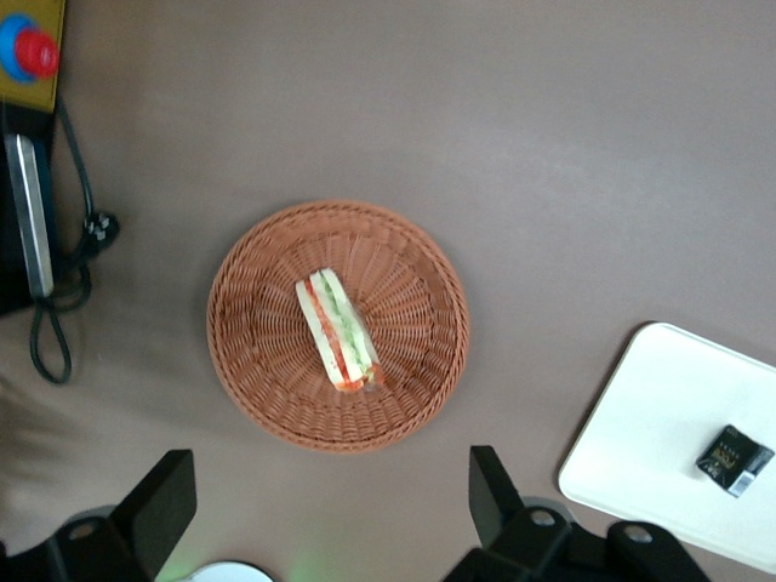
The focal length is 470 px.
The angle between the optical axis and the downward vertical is 12°.
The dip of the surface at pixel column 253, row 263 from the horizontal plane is 58°.
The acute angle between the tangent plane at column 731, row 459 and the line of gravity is 9°.
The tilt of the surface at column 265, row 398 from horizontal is 61°.
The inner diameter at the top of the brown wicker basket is 272 mm.
